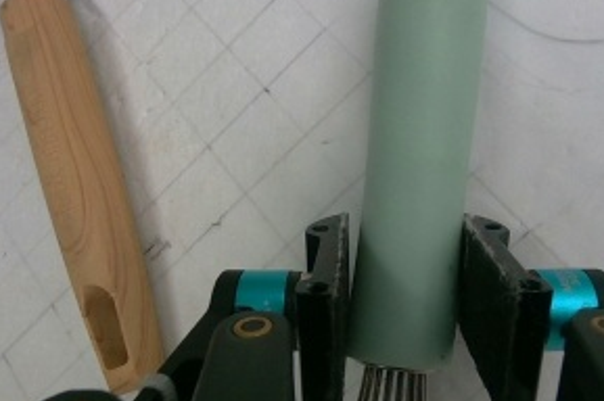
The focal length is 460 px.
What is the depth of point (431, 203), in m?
0.09
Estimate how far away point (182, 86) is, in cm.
13.6
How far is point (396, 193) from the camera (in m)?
0.09
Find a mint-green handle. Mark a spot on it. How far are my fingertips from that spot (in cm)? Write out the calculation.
Where the fingertips would meet: pixel (391, 261), depth: about 11.2 cm
Mint-green handle: pixel (431, 28), depth: about 8.7 cm
Ahead = object depth - fingertip depth = 8.7 - 11.2 = -2.5 cm
Right of the fingertips: about 0.6 cm
Down from the fingertips: about -4.6 cm
Straight-line distance = sqrt(ahead^2 + right^2 + down^2) = sqrt((-2.5)^2 + 0.6^2 + (-4.6)^2) = 5.3 cm
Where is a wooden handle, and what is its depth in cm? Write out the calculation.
Pixel: (67, 126)
Opposite edges: (47, 196), (121, 174)
Apparent span = sqrt((121 - 47)^2 + (196 - 174)^2) = 77 px
True span: about 2.0 cm
Distance = focal length * true span / apparent span = 460 * 2.0 / 77 = 11.9 cm
